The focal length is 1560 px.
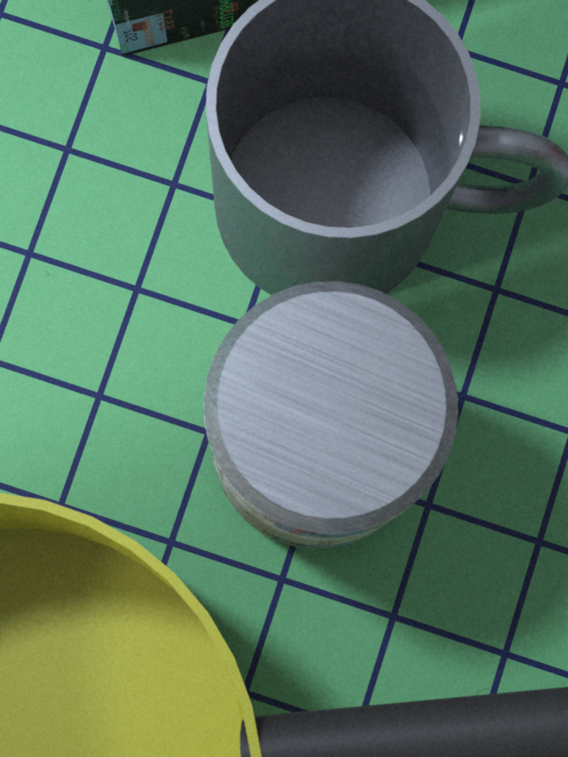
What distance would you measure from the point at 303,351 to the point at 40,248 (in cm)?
15.4

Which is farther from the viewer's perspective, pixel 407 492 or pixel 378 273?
pixel 378 273

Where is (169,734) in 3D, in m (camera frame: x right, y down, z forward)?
(-0.039, 0.123, 0.536)

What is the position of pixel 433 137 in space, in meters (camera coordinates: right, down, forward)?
(0.052, -0.084, 0.539)

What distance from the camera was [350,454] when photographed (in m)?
0.45

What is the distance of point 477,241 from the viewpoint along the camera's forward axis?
569 millimetres

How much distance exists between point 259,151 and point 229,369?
0.14 meters

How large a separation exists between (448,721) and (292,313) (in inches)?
4.91

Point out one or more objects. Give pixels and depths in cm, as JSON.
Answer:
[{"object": "can", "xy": [328, 412], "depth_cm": 44.7}]

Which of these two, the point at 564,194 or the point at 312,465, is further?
the point at 564,194

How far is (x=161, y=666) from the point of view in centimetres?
54.0

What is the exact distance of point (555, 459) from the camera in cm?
55.7

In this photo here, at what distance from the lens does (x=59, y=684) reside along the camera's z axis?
21.18 inches

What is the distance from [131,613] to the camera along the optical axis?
542 mm

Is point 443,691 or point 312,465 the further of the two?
point 443,691

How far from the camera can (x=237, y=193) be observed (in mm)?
465

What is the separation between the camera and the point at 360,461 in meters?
0.45

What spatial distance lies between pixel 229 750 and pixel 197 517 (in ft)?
0.27
